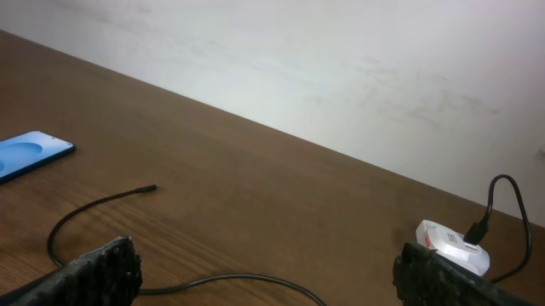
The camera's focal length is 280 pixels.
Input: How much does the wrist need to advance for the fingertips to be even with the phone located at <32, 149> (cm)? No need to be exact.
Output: Roughly 26 cm
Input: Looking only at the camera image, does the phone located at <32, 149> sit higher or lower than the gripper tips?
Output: Higher
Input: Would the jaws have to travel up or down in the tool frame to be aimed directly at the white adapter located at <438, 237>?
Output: Down
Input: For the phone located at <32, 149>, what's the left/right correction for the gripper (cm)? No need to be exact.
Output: Left: 32 cm
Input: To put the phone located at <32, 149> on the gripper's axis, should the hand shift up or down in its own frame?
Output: Down
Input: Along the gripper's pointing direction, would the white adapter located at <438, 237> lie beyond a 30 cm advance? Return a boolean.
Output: False
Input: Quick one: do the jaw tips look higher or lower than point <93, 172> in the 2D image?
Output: Lower
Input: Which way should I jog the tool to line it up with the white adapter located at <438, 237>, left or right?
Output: Right
